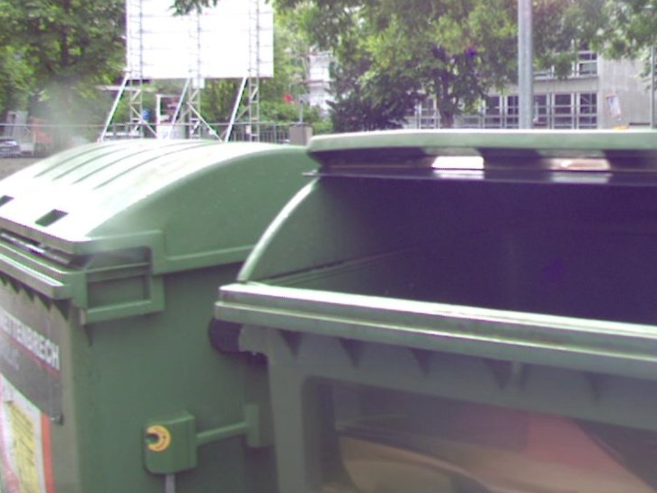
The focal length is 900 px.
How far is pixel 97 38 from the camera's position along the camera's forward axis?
34727 mm

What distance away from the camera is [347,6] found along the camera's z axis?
47.1 feet

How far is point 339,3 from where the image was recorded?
13840 millimetres

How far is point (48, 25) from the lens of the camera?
3441 centimetres

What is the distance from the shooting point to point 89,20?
115 ft

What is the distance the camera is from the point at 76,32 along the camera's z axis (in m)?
37.1
